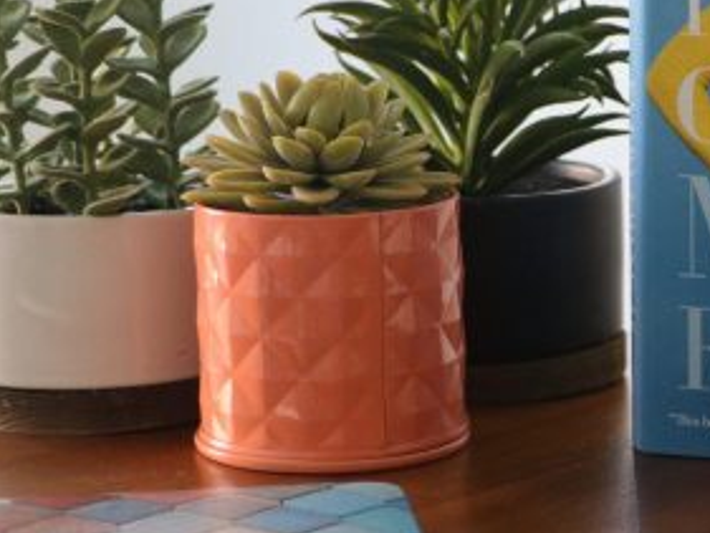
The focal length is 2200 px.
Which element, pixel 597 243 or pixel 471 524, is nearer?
pixel 471 524

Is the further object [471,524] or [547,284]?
[547,284]

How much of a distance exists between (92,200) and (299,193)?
12 centimetres

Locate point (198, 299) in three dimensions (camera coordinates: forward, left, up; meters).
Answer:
(0.86, 0.06, -0.01)

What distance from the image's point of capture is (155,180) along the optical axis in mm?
920

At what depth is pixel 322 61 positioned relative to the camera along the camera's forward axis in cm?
243

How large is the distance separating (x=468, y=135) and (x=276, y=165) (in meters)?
0.12

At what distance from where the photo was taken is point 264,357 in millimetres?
817

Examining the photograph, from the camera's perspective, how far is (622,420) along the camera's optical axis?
891 mm

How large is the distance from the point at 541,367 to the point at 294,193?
0.17 meters

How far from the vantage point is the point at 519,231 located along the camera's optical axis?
90 cm

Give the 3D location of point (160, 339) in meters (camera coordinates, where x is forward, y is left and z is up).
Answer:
(0.89, 0.08, -0.03)

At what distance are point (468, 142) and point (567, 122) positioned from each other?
0.15 ft

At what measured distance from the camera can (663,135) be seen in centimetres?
82

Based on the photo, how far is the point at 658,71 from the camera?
0.82m

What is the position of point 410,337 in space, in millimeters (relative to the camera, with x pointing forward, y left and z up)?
(817, -21, -26)

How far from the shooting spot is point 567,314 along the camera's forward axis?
921 millimetres

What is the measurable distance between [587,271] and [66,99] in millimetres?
224

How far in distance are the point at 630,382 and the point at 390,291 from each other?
13cm

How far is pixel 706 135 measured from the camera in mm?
818
